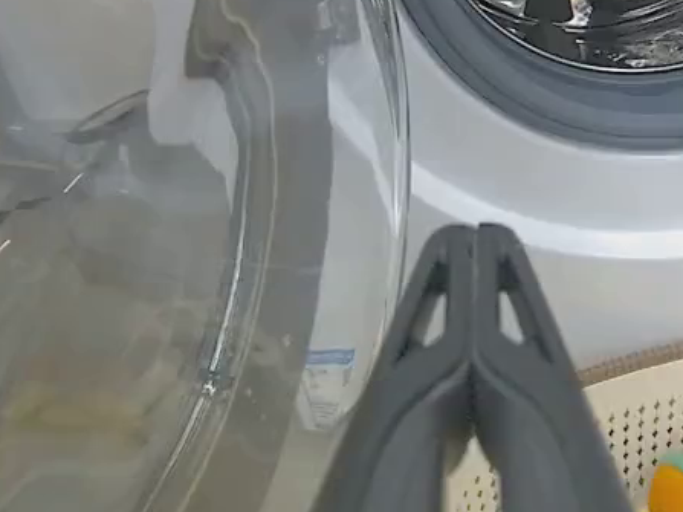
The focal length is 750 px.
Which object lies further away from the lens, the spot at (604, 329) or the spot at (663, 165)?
spot at (604, 329)
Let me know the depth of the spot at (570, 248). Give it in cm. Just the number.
50.4
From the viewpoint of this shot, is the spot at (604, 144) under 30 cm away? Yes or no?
No
